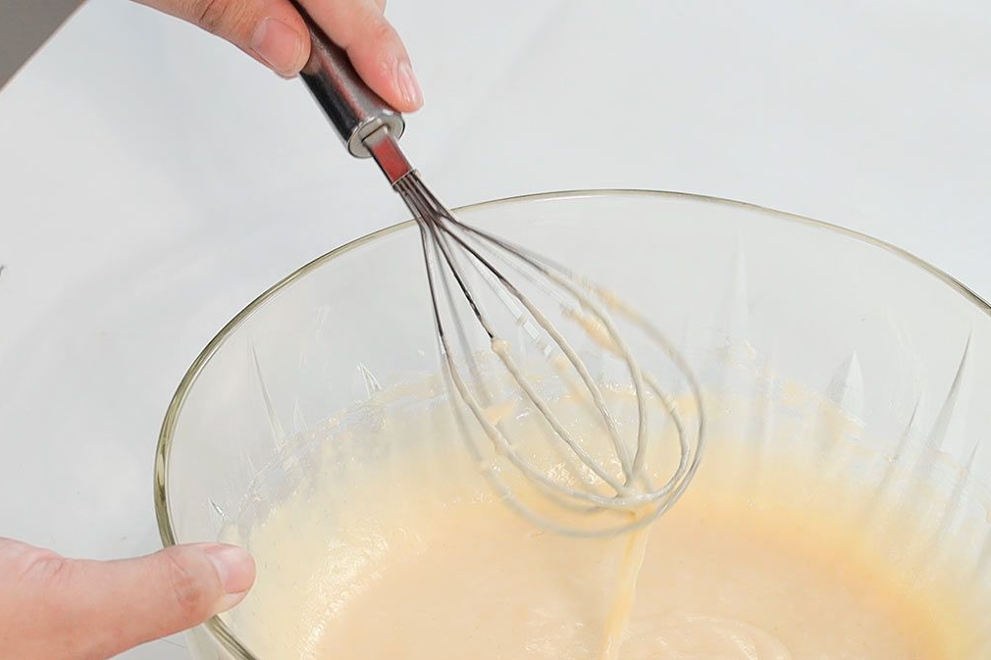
1. I'm checking: the whisk handle at column 345, row 94 further than 20 cm from the camera?
Yep
2. What's the depth to the surface at column 961, row 46 (cm)?
84.7 cm
3. I'm wondering how far the whisk handle at column 345, row 94 is from the surface at column 961, row 46. In cm, please.
33.4 cm
4. ok so the surface at column 109, row 57 and the surface at column 289, row 449, which one is further away from the camera in this shot
The surface at column 109, row 57
5. How far apart, point to point, are the surface at column 98, row 292 and the surface at column 289, row 449 (cm)?
11.8 cm
6. how far away is the surface at column 98, row 292 from the camera in this shot
In cm, please.
72.6 cm
